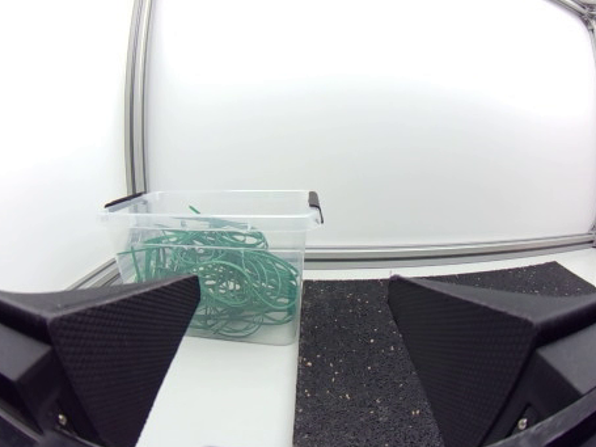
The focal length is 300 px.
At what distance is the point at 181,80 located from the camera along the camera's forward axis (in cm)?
56.9

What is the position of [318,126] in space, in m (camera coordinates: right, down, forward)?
(0.044, -0.199, 0.588)

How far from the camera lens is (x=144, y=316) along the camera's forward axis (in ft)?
0.226

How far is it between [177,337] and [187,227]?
9.18 inches

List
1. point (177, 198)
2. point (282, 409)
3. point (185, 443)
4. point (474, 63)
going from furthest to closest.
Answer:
point (474, 63) → point (177, 198) → point (282, 409) → point (185, 443)

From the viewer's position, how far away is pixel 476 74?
0.538 meters

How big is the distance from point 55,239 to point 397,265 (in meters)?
0.648

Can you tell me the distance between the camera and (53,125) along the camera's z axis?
1.096ft

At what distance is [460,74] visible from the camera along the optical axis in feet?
1.776

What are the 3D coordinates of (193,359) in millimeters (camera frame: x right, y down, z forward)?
(-125, 167, 318)

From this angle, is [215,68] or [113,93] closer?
[113,93]

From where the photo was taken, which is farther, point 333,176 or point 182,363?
point 333,176

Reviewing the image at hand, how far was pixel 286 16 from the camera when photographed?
52.7 cm

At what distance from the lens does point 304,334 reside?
364 millimetres

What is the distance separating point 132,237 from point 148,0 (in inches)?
23.19

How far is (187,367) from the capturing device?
0.994 feet

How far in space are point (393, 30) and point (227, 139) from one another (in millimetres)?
441
